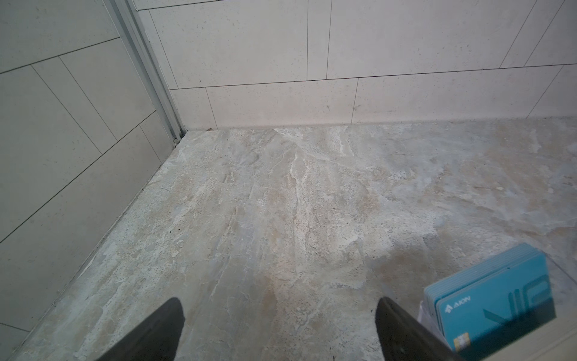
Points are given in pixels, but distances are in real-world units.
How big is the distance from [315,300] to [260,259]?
0.07m

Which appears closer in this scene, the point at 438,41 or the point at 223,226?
the point at 223,226

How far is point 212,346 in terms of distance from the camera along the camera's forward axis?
0.574ft

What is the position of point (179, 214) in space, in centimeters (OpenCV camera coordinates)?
(-13.9, 3.0, 28.4)

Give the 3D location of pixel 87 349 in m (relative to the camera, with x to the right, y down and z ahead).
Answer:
(-0.172, 0.133, 0.181)

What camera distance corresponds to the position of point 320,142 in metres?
0.38

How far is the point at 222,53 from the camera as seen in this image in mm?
387

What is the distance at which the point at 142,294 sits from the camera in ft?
0.69

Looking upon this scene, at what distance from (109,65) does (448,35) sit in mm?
568

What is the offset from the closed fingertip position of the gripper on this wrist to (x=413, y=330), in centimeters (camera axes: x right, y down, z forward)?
(4.8, -0.6, -2.5)

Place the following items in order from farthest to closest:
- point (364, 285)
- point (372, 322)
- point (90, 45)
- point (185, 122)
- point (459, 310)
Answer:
point (185, 122)
point (90, 45)
point (364, 285)
point (372, 322)
point (459, 310)

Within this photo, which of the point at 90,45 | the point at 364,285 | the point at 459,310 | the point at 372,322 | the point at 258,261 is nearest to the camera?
the point at 459,310

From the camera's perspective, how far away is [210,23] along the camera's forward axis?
1.176 ft

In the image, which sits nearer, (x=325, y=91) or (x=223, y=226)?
(x=223, y=226)

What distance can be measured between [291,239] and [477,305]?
16.0 cm

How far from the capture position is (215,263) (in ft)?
0.75

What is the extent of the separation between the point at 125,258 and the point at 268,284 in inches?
7.01

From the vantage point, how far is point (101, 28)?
0.32m

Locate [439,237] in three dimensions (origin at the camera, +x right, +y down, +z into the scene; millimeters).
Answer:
(181, 48, 225)

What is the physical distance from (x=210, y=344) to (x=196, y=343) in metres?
0.01

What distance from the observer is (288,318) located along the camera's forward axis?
184 millimetres

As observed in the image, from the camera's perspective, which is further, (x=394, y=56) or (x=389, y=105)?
(x=389, y=105)

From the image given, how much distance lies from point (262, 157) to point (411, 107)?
32.5 centimetres

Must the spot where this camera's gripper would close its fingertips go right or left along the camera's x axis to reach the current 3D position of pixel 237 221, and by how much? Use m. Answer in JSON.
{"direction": "left", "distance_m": 0.053}

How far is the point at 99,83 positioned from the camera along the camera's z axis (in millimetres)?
322

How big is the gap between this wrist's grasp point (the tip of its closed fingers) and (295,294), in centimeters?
11.4

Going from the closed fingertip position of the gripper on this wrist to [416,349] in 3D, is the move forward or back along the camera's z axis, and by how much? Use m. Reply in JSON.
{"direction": "back", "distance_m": 0.029}
